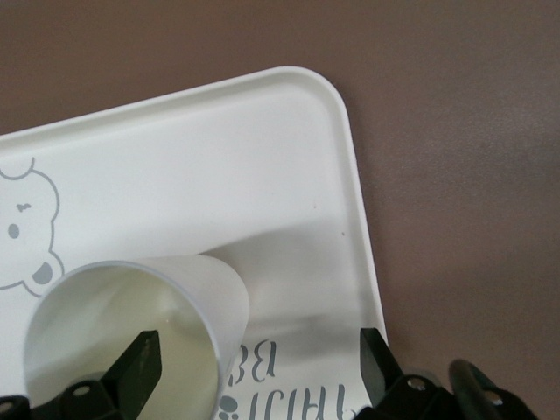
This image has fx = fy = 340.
Suppose someone pokes the printed bear so it slides left in the picture; does it go toward the centre or away from the centre of the frame? Away from the centre
Starting at the cup in the picture, which horizontal direction leads away from the printed bear, right or left? Right
Would a depth camera at this viewpoint give the printed bear a greater depth reading than the cup? Yes
If the camera panned left, would the cup's distance from the centre of the view grow? No
